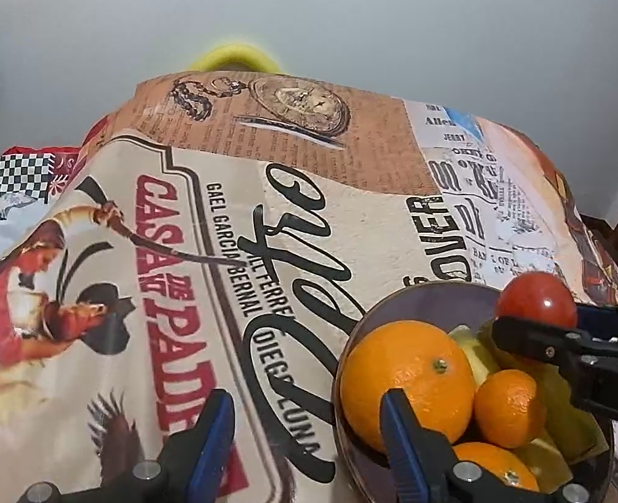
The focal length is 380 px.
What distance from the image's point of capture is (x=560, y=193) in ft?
1.593

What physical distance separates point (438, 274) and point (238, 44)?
104.0cm

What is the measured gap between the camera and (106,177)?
0.256 m

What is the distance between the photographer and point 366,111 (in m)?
0.479

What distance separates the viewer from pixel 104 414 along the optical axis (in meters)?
0.151

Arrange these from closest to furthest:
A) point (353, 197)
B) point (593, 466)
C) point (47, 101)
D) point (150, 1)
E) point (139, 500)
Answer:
1. point (139, 500)
2. point (593, 466)
3. point (353, 197)
4. point (150, 1)
5. point (47, 101)

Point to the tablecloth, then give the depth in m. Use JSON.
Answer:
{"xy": [74, 299], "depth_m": 0.188}

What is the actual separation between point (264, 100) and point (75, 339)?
1.084ft

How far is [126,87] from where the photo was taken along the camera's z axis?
1.039 m

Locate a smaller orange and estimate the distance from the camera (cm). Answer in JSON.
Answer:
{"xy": [509, 407], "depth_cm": 13.7}

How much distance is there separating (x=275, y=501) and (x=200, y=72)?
463 millimetres

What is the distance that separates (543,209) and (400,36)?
3.114 ft

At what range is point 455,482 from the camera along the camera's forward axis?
65 mm

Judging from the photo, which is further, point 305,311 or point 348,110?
point 348,110

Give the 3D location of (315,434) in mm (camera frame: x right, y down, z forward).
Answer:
(3, 89, 171)

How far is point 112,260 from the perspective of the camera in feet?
0.743

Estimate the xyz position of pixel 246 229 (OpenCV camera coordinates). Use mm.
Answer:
(-49, -18, 298)

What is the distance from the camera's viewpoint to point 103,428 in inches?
5.75

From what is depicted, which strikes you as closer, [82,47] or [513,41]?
[82,47]
